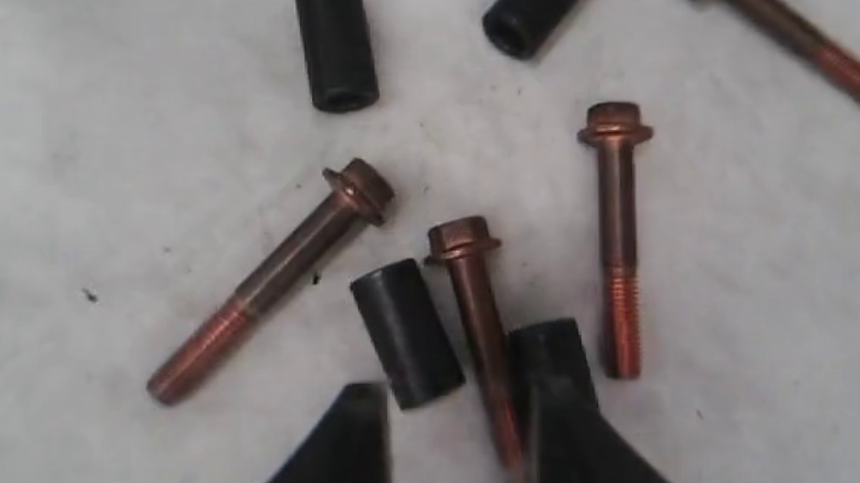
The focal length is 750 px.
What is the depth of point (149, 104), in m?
0.201
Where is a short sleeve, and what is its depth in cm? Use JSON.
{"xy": [407, 335], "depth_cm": 18.4}
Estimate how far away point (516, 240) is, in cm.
21.2
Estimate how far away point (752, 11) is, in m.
0.240
